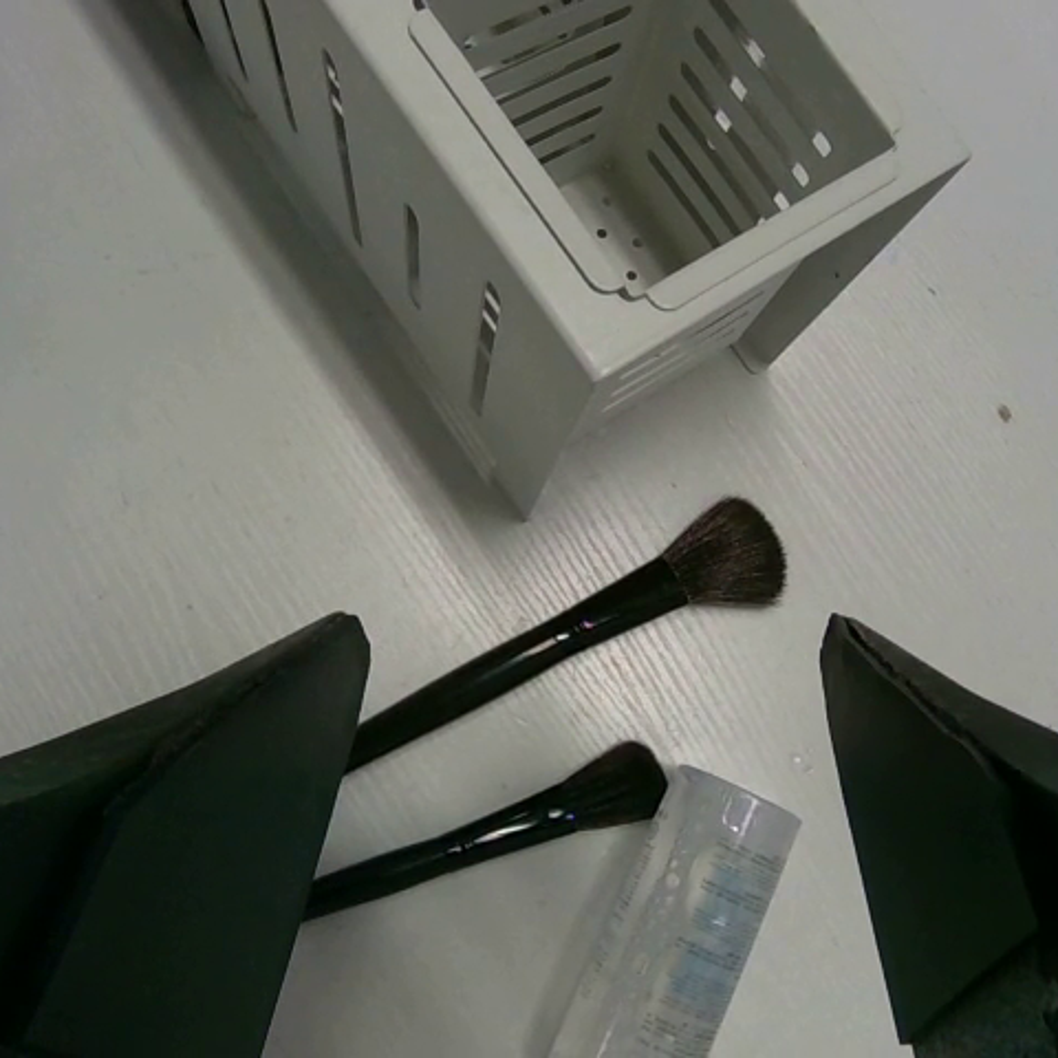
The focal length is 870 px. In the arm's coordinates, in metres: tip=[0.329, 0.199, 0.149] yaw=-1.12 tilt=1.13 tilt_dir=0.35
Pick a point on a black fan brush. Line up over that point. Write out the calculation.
Black fan brush: at (620, 787)
Going straight down, the gripper lands at: (522, 685)
Gap right in the image ~ 0.032 m
Gap up in the image ~ -0.031 m
Image right, in the arm's axes = (cos(yaw), sin(yaw)) = (cos(-1.12), sin(-1.12)) = (0.436, -0.900)
Image up, in the arm's axes = (-sin(yaw), cos(yaw)) = (0.900, 0.436)
Move = gap right * image right + gap up * image up = 0.032 * (0.436, -0.900) + (-0.031) * (0.900, 0.436) = (-0.014, -0.042) m
Target = tip + move = (0.329, 0.199) + (-0.014, -0.042) = (0.315, 0.157) m
Distance to move = sqrt((-0.014)**2 + (-0.042)**2) = 0.044 m
Lined up before moving (within 0.02 m)? 0.044 >= 0.02, so no
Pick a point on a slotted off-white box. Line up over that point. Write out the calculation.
Slotted off-white box: at (591, 197)
Going straight down, the gripper lands at: (522, 685)
Gap right in the image ~ 0.015 m
Gap up in the image ~ 0.159 m
Image right, in the arm's axes = (cos(yaw), sin(yaw)) = (cos(-1.12), sin(-1.12)) = (0.436, -0.900)
Image up, in the arm's axes = (-sin(yaw), cos(yaw)) = (0.900, 0.436)
Move = gap right * image right + gap up * image up = 0.015 * (0.436, -0.900) + 0.159 * (0.900, 0.436) = (0.150, 0.056) m
Target = tip + move = (0.329, 0.199) + (0.150, 0.056) = (0.479, 0.255) m
Distance to move = sqrt(0.150**2 + 0.056**2) = 0.160 m
Lined up before moving (within 0.02 m)? 0.160 >= 0.02, so no
